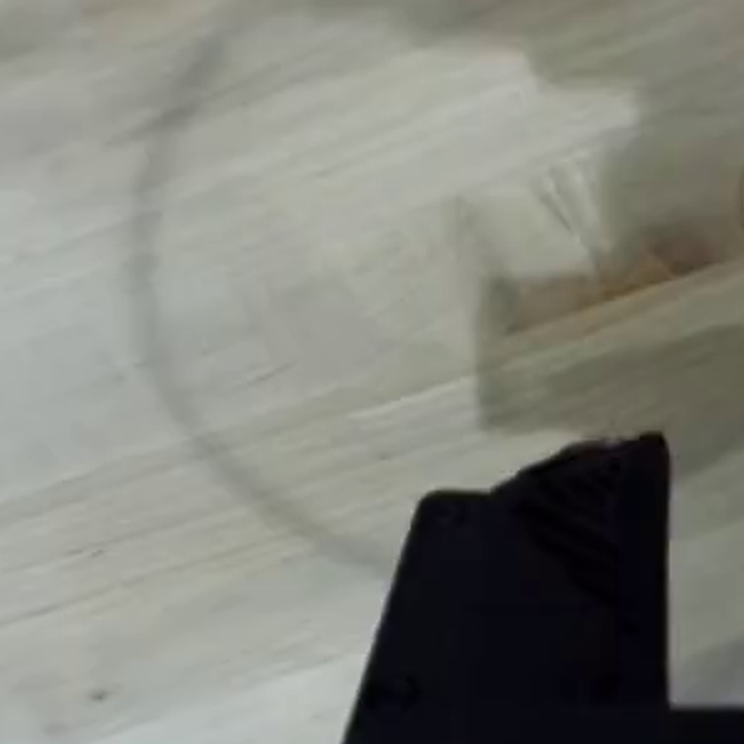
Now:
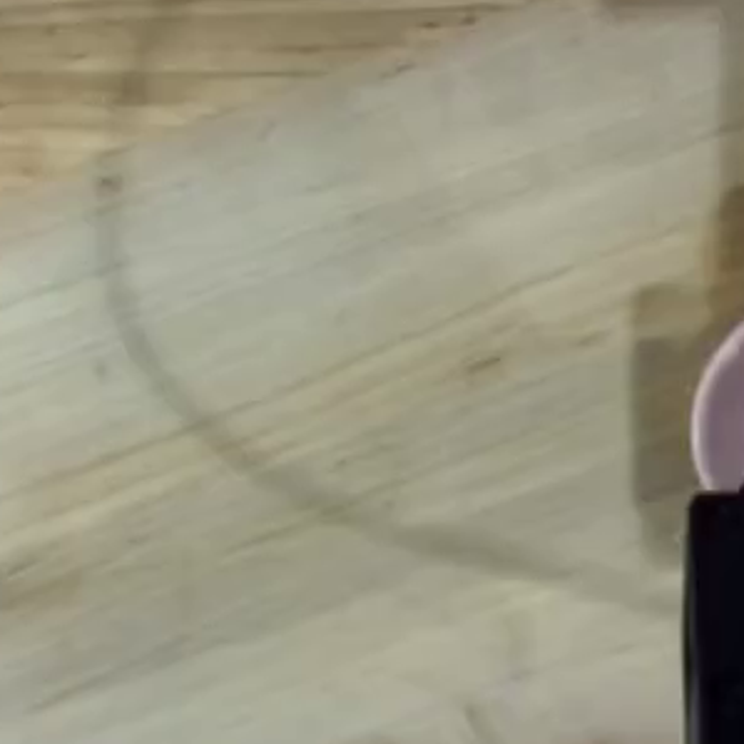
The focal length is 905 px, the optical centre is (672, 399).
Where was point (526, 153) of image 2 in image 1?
out of view
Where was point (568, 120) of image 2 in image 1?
out of view
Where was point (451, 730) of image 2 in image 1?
[537, 196]
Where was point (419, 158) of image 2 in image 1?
out of view
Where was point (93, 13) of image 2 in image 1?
out of view
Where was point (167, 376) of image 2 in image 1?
out of view
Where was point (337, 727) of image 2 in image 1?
[421, 185]
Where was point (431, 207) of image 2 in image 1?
out of view
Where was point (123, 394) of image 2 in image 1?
out of view
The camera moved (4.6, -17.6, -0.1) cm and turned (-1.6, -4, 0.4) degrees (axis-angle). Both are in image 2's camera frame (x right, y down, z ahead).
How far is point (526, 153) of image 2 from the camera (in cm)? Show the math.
Match in image 1: out of view, so can't triangulate
Estimated depth ~ 23.3 cm
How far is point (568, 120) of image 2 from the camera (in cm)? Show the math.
Match in image 1: out of view, so can't triangulate
Estimated depth ~ 23.1 cm
